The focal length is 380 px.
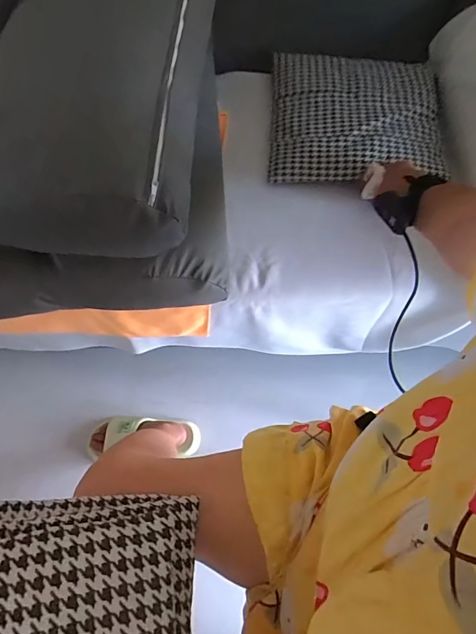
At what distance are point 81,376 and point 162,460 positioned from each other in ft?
1.804

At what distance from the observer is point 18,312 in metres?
0.584

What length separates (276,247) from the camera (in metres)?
0.732

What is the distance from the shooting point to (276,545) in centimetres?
39.8

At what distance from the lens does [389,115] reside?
76.7cm

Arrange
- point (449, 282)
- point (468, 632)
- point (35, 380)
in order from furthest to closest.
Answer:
point (35, 380)
point (449, 282)
point (468, 632)

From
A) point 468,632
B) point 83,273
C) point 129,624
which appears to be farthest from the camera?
point 83,273

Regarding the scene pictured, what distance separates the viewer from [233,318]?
74.9cm

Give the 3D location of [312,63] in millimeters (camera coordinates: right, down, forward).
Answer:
(170, -584, 883)

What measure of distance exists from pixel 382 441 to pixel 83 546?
24.7cm

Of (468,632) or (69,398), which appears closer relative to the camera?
(468,632)

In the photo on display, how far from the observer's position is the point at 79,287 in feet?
1.844

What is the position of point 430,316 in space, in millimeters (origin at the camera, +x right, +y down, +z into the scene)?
(376, 0, 749)

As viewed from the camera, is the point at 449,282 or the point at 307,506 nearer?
the point at 307,506

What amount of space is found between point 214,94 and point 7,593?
946 millimetres

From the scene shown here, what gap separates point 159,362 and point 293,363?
1.157 feet

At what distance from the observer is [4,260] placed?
0.528m

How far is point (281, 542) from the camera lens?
0.396 m

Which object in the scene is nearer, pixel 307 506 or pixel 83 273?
pixel 307 506

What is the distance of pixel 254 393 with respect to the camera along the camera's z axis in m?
1.024

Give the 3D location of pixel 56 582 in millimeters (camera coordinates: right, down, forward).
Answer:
(-136, 199, 287)

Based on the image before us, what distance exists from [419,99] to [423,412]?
776 mm

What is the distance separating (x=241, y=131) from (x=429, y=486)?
3.063 ft
